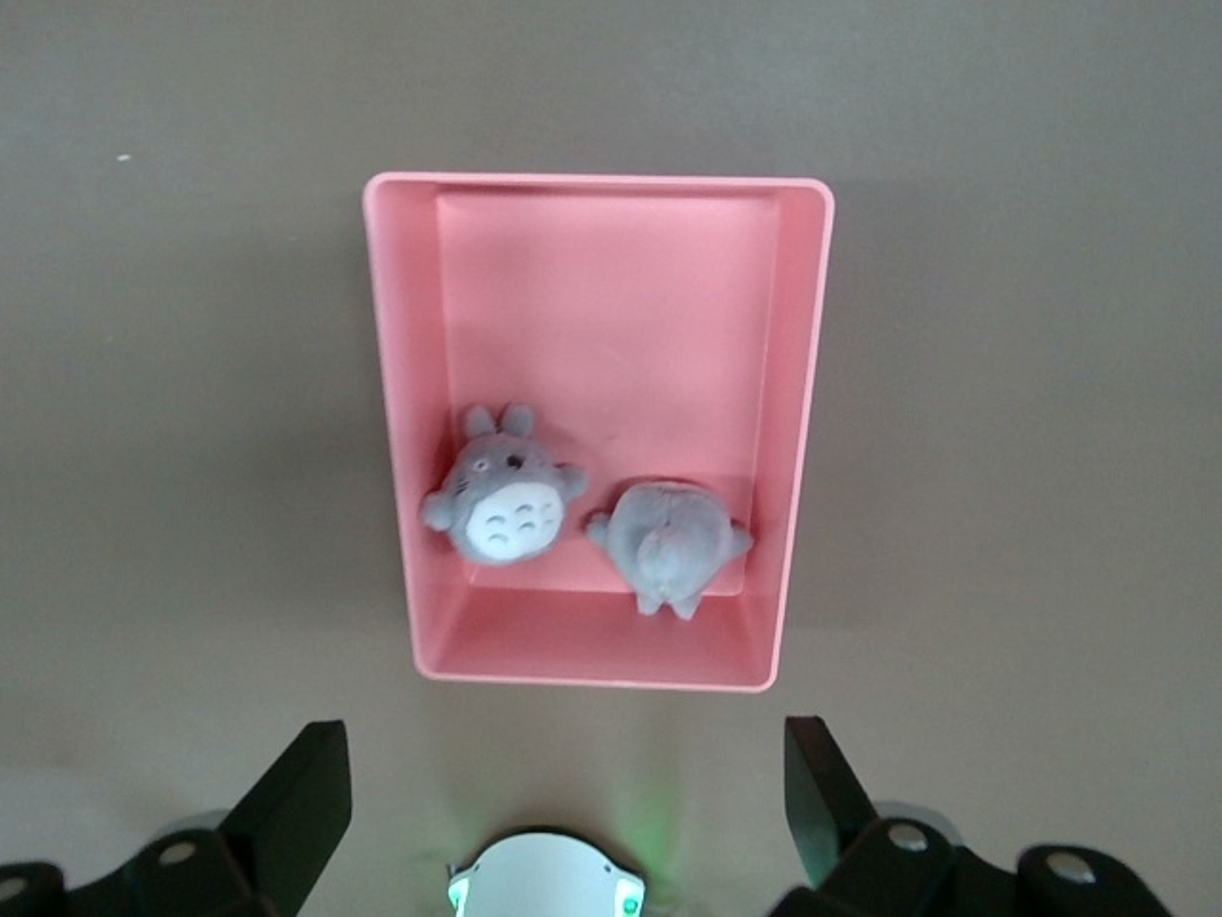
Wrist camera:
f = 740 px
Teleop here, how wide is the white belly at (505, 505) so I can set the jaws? approximately 6cm
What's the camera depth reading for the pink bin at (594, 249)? approximately 48cm
